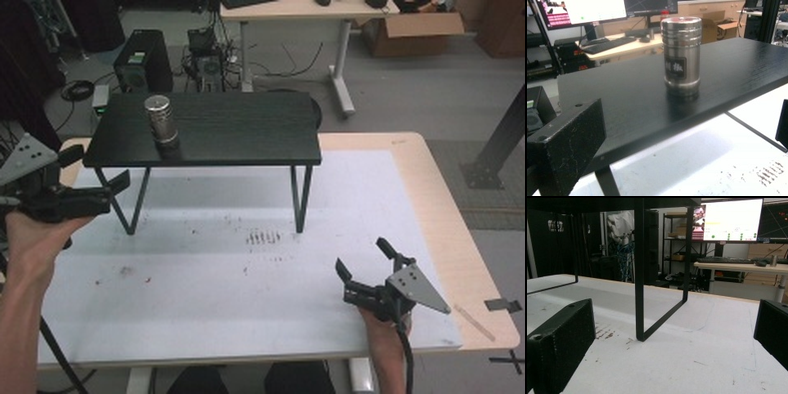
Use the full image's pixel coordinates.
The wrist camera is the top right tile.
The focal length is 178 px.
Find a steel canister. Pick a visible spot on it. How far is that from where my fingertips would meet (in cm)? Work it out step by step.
Where the fingertips would meet: pixel (687, 110), depth ~ 11.4 cm
Steel canister: pixel (681, 56), depth ~ 17.6 cm
Forward = object depth - fingertip depth = 17.6 - 11.4 = 6.2 cm
Right of the fingertips ~ -0.1 cm
Down from the fingertips ~ -5.0 cm
Distance = sqrt(forward**2 + right**2 + down**2) = sqrt(6.2**2 + (-0.1)**2 + (-5.0)**2) = 8.0 cm
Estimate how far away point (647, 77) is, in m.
0.25
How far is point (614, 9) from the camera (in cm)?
143.8
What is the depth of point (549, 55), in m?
2.51
